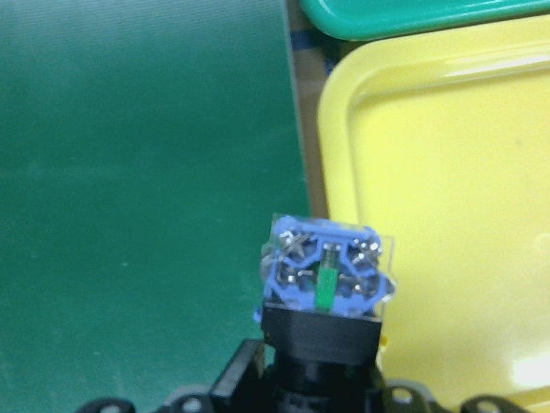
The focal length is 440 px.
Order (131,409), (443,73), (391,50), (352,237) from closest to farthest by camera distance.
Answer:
1. (131,409)
2. (352,237)
3. (391,50)
4. (443,73)

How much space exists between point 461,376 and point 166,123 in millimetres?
240

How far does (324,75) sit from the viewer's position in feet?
0.797

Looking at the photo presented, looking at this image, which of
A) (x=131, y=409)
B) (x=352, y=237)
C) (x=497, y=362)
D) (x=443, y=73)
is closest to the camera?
(x=131, y=409)

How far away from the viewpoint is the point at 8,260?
0.558 feet

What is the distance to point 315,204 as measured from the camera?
0.802 ft

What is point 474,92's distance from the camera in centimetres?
25.3

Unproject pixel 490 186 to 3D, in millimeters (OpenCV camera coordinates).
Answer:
(127, -12, 263)

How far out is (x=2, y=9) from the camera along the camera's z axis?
156 millimetres

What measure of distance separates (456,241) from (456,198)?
0.085 ft

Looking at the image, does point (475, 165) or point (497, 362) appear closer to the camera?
point (475, 165)

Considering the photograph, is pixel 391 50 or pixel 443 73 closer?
pixel 391 50

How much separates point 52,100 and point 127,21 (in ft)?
0.134

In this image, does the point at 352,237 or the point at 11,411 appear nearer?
the point at 352,237

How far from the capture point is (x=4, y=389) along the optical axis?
0.585 feet

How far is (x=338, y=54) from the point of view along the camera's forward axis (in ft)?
0.791

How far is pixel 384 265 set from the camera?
26.3 cm

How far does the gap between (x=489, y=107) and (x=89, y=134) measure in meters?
0.215

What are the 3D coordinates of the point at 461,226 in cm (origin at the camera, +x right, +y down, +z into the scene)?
(11.0, 1.2, 26.5)

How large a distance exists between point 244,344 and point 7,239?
0.331 ft

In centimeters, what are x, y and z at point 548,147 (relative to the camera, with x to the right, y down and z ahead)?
(16.1, -3.5, 26.4)

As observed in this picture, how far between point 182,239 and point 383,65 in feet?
0.420

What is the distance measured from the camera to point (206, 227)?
0.584 ft
